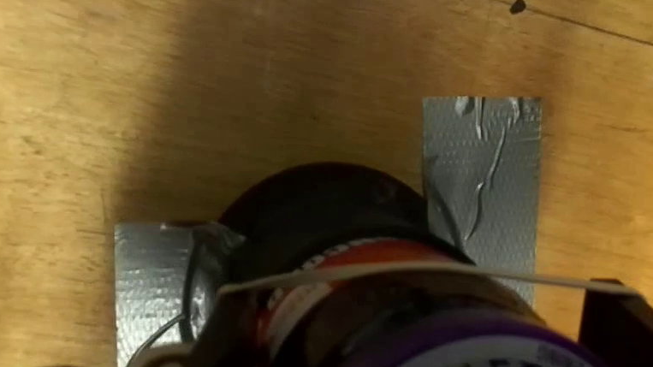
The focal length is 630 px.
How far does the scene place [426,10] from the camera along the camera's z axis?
0.24 metres

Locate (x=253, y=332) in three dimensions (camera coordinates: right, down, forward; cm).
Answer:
(-1.7, 3.4, 14.1)

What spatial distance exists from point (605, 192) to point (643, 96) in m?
0.04

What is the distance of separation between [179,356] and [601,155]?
202 mm

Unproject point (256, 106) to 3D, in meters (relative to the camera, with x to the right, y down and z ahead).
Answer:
(-0.025, -0.028, 0.227)

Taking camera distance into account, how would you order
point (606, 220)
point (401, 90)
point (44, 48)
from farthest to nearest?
point (606, 220), point (401, 90), point (44, 48)

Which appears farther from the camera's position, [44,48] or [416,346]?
[44,48]

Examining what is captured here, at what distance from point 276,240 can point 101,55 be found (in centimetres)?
8.8

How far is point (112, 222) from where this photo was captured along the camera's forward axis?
0.22 m

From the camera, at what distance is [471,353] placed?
105 mm

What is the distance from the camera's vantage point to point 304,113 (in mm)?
230

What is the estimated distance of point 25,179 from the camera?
0.21m

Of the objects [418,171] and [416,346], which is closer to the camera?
[416,346]

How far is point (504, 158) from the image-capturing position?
247 millimetres

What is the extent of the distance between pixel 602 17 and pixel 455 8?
0.06 metres

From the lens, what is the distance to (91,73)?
0.21 m

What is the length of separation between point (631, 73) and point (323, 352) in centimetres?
19.6

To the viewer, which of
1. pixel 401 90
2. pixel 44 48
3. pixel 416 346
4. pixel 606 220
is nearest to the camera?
pixel 416 346

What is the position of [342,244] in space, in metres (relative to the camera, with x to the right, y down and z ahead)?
(0.004, 0.017, 0.170)

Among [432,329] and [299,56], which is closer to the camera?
[432,329]

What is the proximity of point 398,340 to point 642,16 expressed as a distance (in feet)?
0.67

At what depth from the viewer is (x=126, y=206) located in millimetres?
221

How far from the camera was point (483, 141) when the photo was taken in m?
0.24
